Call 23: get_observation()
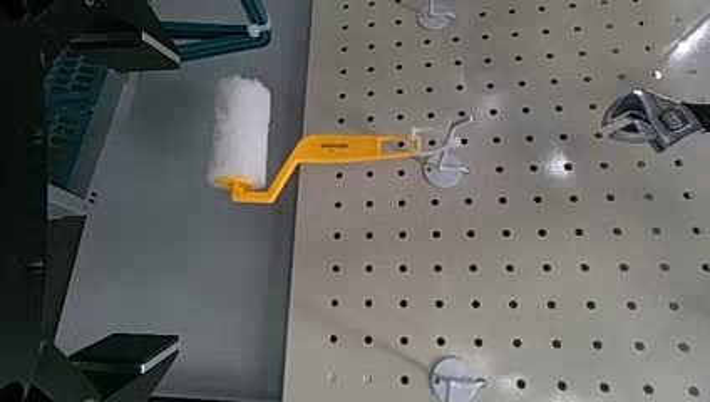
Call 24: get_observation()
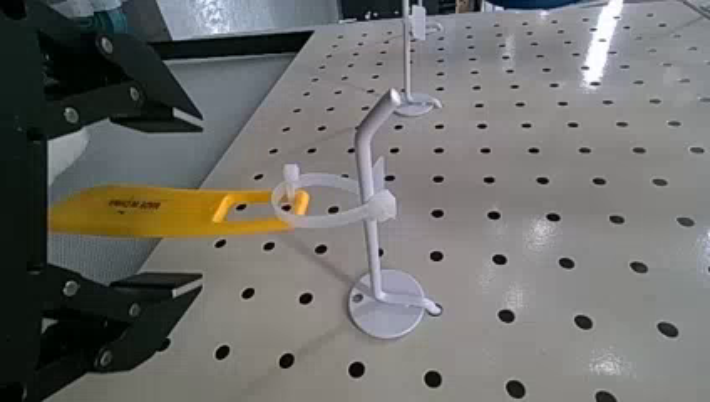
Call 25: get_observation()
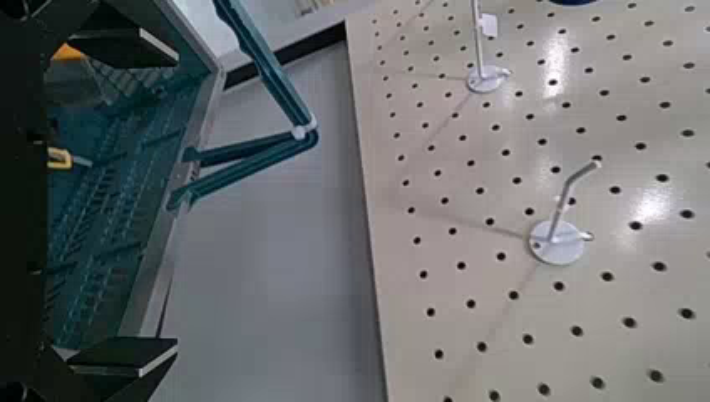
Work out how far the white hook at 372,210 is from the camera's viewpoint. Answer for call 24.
108 millimetres
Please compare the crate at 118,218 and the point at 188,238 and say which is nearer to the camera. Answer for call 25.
The crate at 118,218
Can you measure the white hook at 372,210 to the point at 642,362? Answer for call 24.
114 millimetres
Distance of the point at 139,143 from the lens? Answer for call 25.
339 millimetres
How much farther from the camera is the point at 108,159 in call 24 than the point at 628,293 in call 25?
117 millimetres
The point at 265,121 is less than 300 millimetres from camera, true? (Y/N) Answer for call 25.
N
